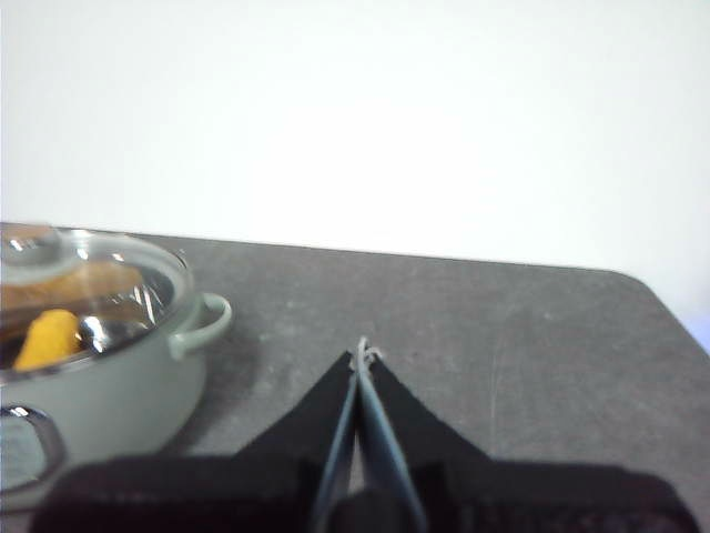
Q1. Determine whether the pot near <100, 389> is positioned at a distance of less than 0.45 meters from the camera. Reply YES or NO.
A1. YES

Q2. What distance separates the yellow-orange corn near <46, 339> from the camera? Reply in plain English.
A2. It's about 0.44 meters away.

Q3. For the surface at <330, 379> and the surface at <54, 96>, whose distance to the camera is larger? Reply in plain English.
A3. The surface at <54, 96> lies farther out.

Q4. The surface at <183, 263> vs the surface at <313, 391>, which is nearer the lens? Reply in plain English.
A4. The surface at <313, 391> sits closer.

Q5. Report the depth value at the surface at <48, 198>. Reply in plain English.
A5. That's 0.84 meters.

Q6. Depth check: which is nearer the camera, the surface at <452, 53> or the surface at <32, 192>? Reply in plain English.
A6. The closer one is the surface at <452, 53>.

Q7. How far off is the pot near <100, 389> from the yellow-orange corn near <46, 339>? Reply in plain English.
A7. Estimated: 0.13 meters.

Q8. how far between the surface at <32, 192> and the surface at <313, 391>
Reply in plain English.
A8. Best guess: 0.93 meters.

